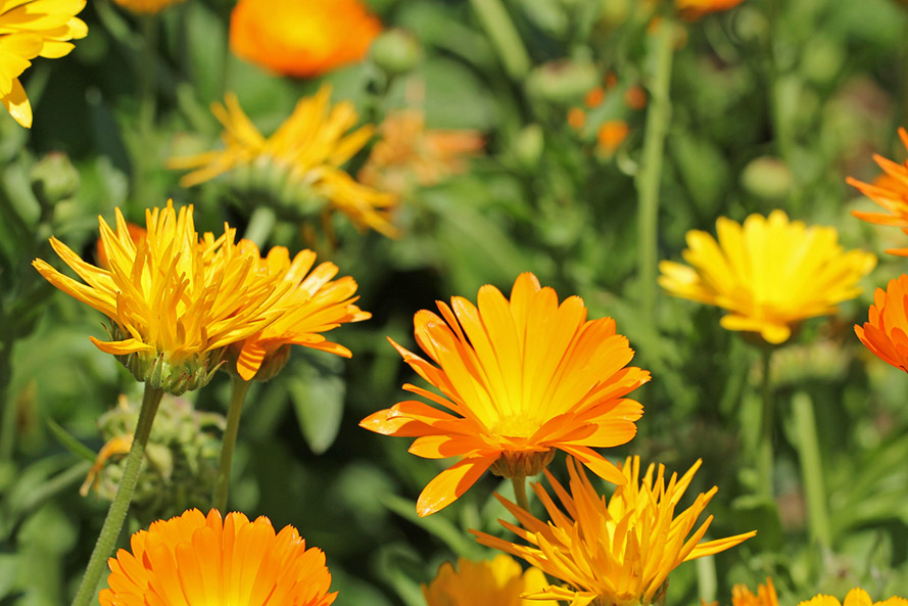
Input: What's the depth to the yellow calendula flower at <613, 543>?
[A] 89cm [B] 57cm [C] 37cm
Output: C
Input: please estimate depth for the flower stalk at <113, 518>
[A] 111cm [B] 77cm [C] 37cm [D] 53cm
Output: C
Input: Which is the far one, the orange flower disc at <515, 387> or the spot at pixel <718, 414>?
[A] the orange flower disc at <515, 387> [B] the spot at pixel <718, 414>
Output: B
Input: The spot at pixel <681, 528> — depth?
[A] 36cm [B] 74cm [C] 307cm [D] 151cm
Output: A
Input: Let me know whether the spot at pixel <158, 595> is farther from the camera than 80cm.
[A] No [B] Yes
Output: A
